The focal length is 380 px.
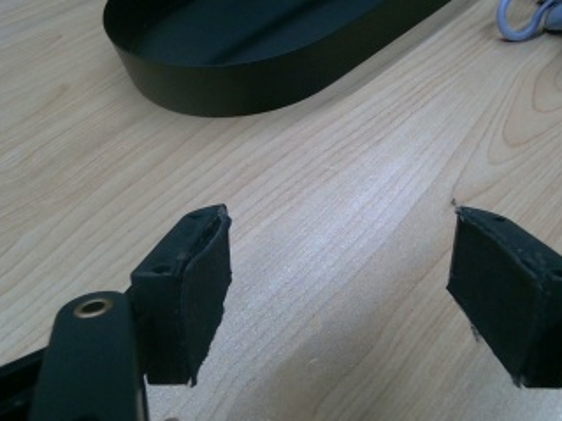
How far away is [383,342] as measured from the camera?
0.416 ft

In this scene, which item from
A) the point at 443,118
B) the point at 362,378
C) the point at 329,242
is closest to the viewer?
the point at 362,378

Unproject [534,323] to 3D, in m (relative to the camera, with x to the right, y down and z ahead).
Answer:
(0.046, 0.021, 0.066)

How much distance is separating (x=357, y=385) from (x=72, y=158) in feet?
0.574

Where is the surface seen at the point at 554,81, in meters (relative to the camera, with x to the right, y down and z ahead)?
(0.144, -0.068, 0.190)

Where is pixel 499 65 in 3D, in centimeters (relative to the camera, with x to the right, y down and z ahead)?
(12.1, -8.0, 20.3)

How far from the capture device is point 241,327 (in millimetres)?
137

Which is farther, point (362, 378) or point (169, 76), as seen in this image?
point (169, 76)

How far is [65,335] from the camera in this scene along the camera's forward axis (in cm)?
6.3

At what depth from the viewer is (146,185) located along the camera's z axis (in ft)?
0.605

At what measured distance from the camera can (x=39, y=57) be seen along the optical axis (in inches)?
10.52

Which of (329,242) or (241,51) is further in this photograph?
(241,51)

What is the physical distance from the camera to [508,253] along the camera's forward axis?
7.2 cm

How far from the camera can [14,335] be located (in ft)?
0.484

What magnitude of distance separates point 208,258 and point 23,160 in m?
0.173

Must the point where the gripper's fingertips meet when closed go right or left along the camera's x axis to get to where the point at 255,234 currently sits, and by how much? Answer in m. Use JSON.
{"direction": "left", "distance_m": 0.027}

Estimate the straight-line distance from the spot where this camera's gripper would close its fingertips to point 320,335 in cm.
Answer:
4.1

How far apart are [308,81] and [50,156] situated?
140 mm

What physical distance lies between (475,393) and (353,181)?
0.093 meters

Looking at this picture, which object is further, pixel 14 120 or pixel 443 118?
pixel 14 120

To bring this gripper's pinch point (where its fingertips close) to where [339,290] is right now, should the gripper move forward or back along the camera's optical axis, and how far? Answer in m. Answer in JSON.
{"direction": "forward", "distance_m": 0.028}

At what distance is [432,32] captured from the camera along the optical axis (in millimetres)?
229

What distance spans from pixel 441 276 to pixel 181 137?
142 millimetres

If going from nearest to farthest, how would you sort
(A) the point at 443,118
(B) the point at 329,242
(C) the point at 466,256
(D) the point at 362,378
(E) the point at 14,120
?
(C) the point at 466,256 < (D) the point at 362,378 < (B) the point at 329,242 < (A) the point at 443,118 < (E) the point at 14,120

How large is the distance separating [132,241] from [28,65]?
17.8cm

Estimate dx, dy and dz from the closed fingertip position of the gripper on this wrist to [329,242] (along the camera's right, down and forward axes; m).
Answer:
(0.003, 0.006, 0.040)

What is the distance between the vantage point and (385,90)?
0.203m
